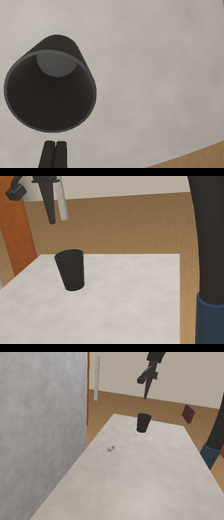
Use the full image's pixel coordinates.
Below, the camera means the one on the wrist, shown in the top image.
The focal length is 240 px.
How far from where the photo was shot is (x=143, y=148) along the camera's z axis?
0.41 meters

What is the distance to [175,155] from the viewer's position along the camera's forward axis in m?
0.43

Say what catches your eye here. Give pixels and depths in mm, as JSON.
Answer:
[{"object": "cup", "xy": [51, 86], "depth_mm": 302}]

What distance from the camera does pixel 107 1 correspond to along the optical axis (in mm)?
294

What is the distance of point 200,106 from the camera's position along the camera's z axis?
15.23 inches

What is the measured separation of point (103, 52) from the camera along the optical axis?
0.32 meters

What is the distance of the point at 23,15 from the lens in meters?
0.28

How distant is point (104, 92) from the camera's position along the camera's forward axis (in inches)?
13.77

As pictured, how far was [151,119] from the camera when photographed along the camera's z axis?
38.3cm
